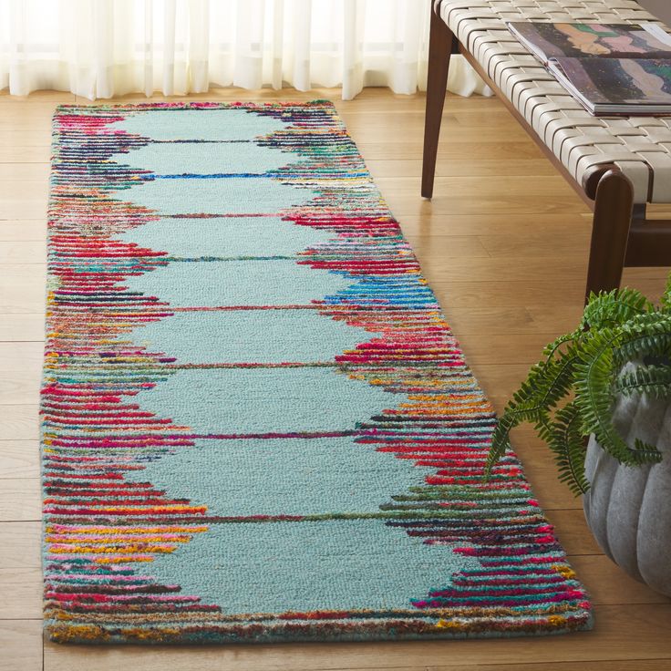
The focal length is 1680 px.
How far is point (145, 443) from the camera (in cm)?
264.8
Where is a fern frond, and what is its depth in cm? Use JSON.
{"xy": [603, 397], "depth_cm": 226.8}
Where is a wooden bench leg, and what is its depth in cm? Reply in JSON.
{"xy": [435, 96], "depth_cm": 345.4}
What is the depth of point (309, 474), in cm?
259.4
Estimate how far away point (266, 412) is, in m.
2.729
